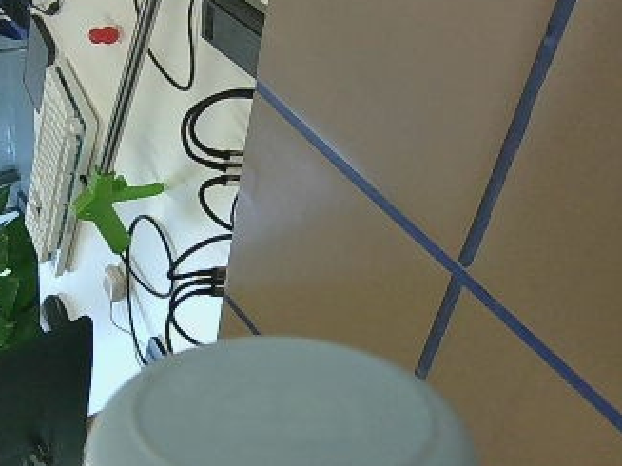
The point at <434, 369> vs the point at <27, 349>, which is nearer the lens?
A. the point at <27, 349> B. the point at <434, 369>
B
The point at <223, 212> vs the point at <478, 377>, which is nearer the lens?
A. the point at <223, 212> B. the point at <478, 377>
B
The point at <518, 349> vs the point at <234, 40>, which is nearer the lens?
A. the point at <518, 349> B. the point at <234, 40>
A
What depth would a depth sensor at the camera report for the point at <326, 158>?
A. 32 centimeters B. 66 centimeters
B
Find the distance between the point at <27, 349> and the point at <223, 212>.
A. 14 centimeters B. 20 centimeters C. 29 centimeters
C
